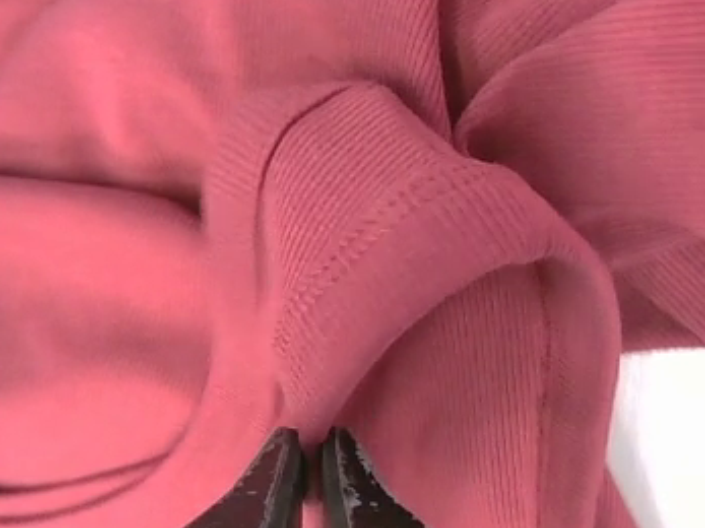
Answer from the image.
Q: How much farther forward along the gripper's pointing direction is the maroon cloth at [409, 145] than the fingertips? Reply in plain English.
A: Along where the gripper points, the separation between its tips and the maroon cloth is 3.6 centimeters.
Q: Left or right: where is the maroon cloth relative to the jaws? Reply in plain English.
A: The maroon cloth is positioned to the gripper's right.
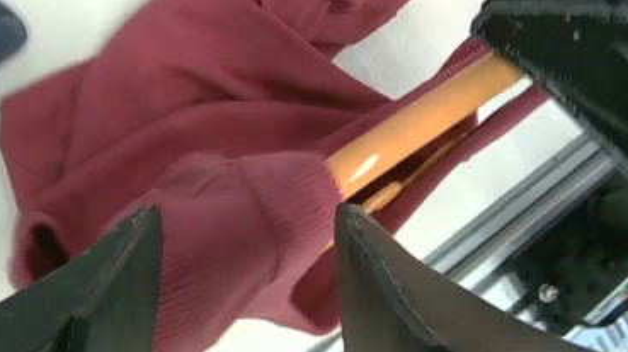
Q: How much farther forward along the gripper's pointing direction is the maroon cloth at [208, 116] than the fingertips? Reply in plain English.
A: Along where the gripper points, the separation between its tips and the maroon cloth is 19.4 centimeters.
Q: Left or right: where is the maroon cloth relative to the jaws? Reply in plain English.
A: The maroon cloth is positioned to the gripper's left.
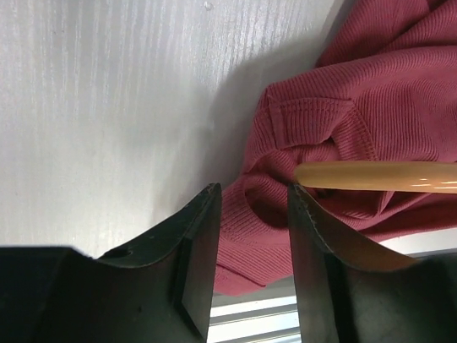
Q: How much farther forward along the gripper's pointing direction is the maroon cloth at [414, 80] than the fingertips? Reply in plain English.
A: Along where the gripper points, the separation between its tips and the maroon cloth is 5.7 centimeters.
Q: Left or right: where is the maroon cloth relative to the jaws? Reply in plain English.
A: The maroon cloth is positioned to the gripper's right.
